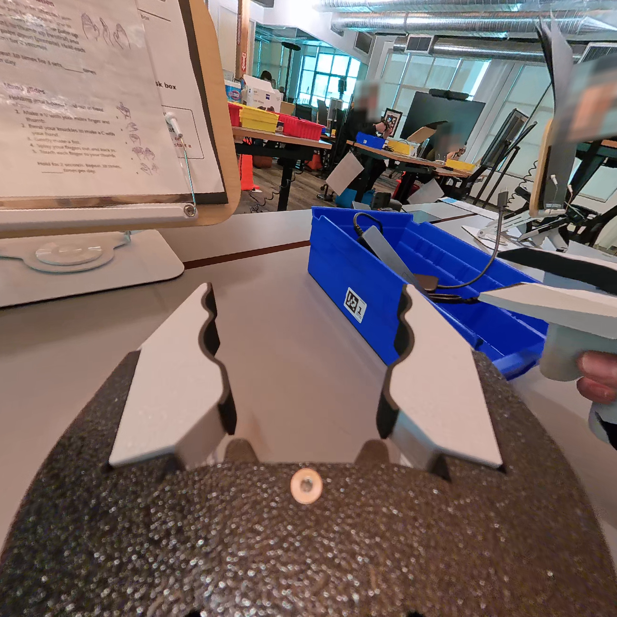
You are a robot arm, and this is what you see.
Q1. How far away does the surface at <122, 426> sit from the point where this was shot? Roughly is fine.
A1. 6 centimetres.

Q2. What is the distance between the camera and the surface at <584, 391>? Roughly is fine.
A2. 19 centimetres.

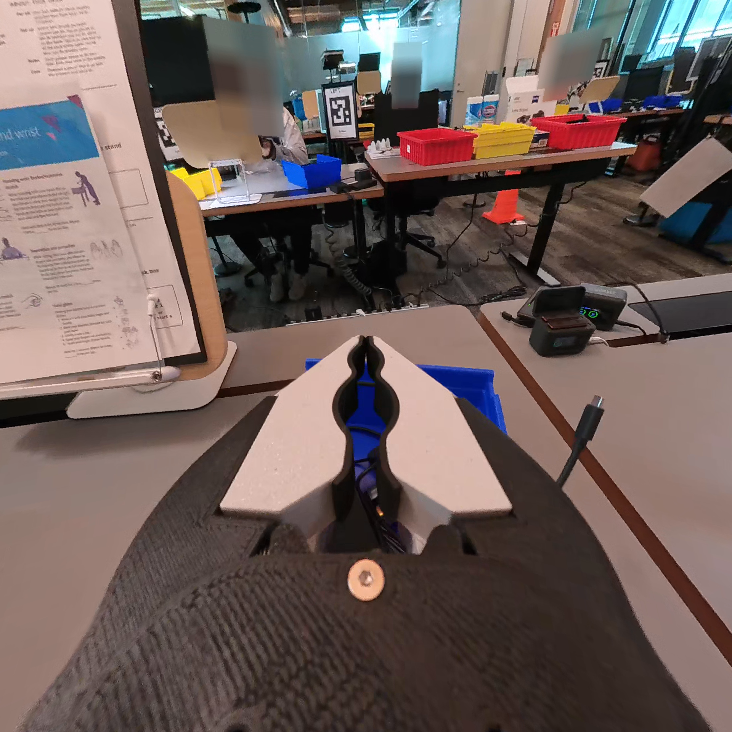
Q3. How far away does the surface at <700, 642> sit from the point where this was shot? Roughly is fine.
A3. 24 centimetres.

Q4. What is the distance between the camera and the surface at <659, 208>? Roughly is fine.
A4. 232 centimetres.

